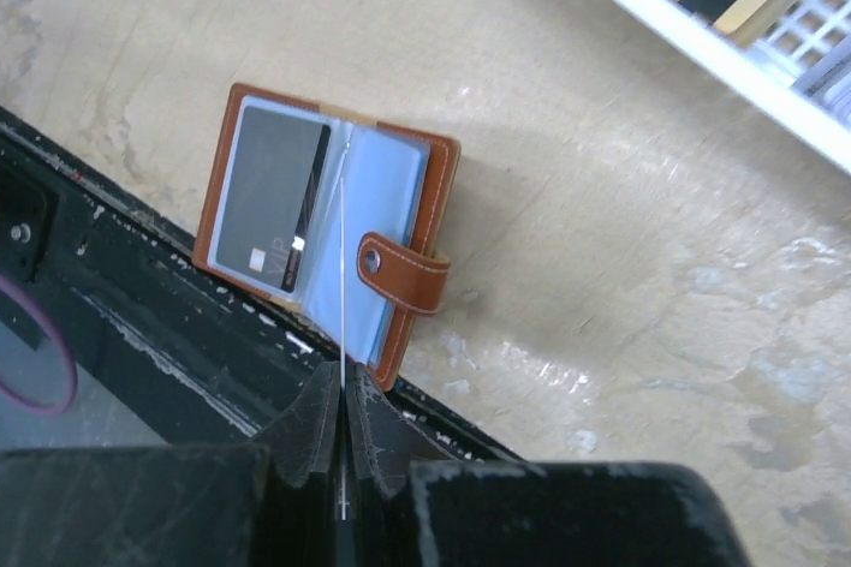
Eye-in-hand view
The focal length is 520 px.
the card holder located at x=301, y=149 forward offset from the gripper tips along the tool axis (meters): 0.141
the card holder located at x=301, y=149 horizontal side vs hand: left
